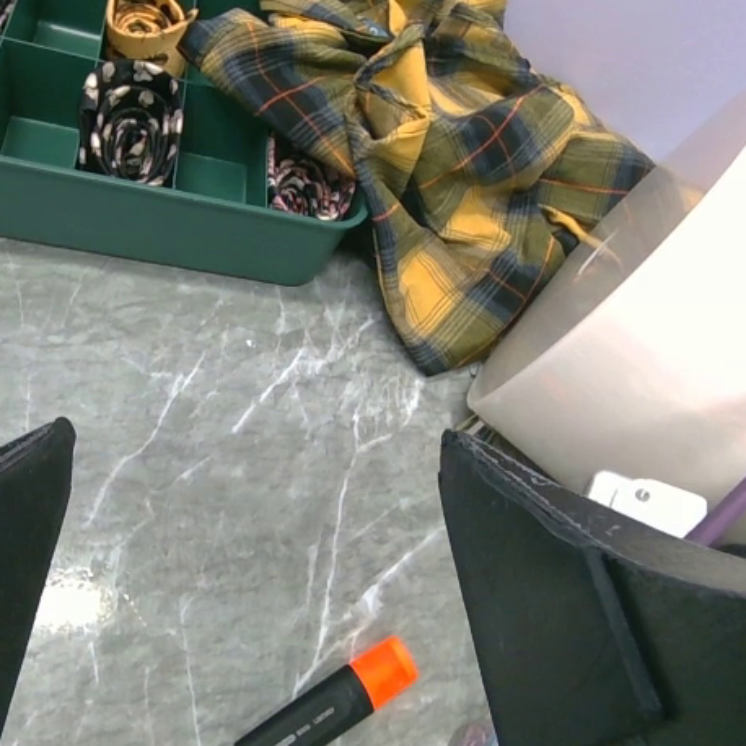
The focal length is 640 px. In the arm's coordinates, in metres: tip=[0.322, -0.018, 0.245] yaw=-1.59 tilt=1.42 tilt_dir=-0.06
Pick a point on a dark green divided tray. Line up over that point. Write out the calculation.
Dark green divided tray: pixel (12, 183)
Spot straight below the gripper: (147, 608)
Gap right in the picture ~ -0.109 m
Gap up in the picture ~ 0.211 m
Picture right, in the arm's axes = (cos(yaw), sin(yaw)) = (cos(-1.59), sin(-1.59)) = (-0.019, -1.000)
Picture up, in the arm's axes = (-sin(yaw), cos(yaw)) = (1.000, -0.019)
Move = gap right * picture right + gap up * picture up = -0.109 * (-0.019, -1.000) + 0.211 * (1.000, -0.019) = (0.213, 0.105) m
Goal = tip + move = (0.322, -0.018) + (0.213, 0.105) = (0.535, 0.087) m
Length of the move = sqrt(0.213**2 + 0.105**2) = 0.237 m
Lined up already (within 0.02 m)? 0.237 >= 0.02, so no
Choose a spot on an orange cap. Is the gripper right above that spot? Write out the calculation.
Orange cap: pixel (385, 670)
Spot straight below the gripper: (147, 608)
Gap right in the picture ~ 0.132 m
Gap up in the picture ~ -0.026 m
Picture right, in the arm's axes = (cos(yaw), sin(yaw)) = (cos(-1.59), sin(-1.59)) = (-0.019, -1.000)
Picture up, in the arm's axes = (-sin(yaw), cos(yaw)) = (1.000, -0.019)
Move = gap right * picture right + gap up * picture up = 0.132 * (-0.019, -1.000) + (-0.026) * (1.000, -0.019) = (-0.029, -0.132) m
Goal = tip + move = (0.322, -0.018) + (-0.029, -0.132) = (0.293, -0.150) m
Length of the move = sqrt((-0.029)**2 + (-0.132)**2) = 0.135 m
Lined up (within 0.02 m)? 0.135 >= 0.02, so no
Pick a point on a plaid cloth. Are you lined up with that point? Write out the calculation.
Plaid cloth: pixel (388, 72)
Spot straight below the gripper: (147, 608)
Gap right in the picture ~ 0.104 m
Gap up in the picture ~ 0.314 m
Picture right, in the arm's axes = (cos(yaw), sin(yaw)) = (cos(-1.59), sin(-1.59)) = (-0.019, -1.000)
Picture up, in the arm's axes = (-sin(yaw), cos(yaw)) = (1.000, -0.019)
Move = gap right * picture right + gap up * picture up = 0.104 * (-0.019, -1.000) + 0.314 * (1.000, -0.019) = (0.312, -0.110) m
Goal = tip + move = (0.322, -0.018) + (0.312, -0.110) = (0.634, -0.128) m
Length of the move = sqrt(0.312**2 + (-0.110)**2) = 0.331 m
Lined up (within 0.02 m)? 0.331 >= 0.02, so no
